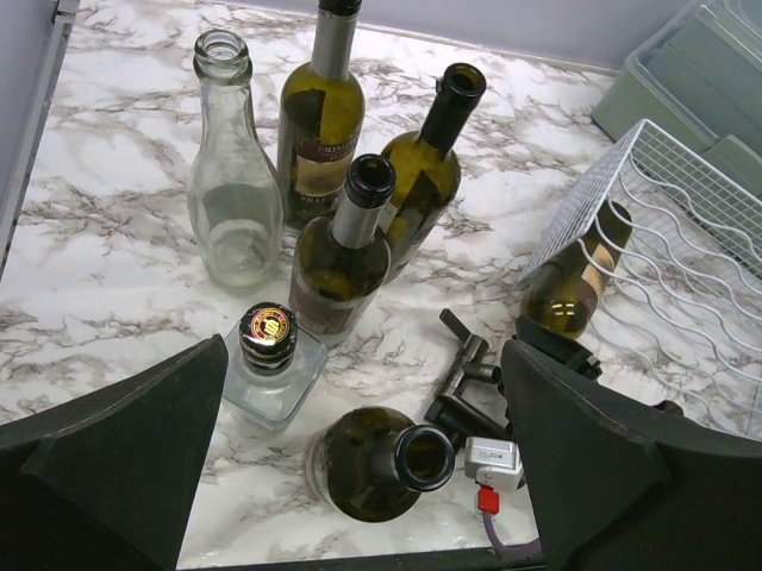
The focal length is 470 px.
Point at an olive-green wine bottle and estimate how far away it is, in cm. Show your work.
Location: (322, 98)
Endpoints: (280, 111), (363, 116)
Apparent span = √((363 - 280)² + (116 - 111)²) = 83 px
Physical span ≈ 7.2 cm
Depth = focal length · physical span / apparent span = 470 · 7.2 / 83 = 40.8 cm
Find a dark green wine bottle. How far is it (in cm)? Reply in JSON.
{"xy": [372, 464], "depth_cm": 26.2}
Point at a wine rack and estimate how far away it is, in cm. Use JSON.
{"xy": [681, 303], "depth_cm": 65.8}
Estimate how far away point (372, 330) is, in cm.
53.7
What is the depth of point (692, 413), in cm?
59.9
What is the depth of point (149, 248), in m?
0.509
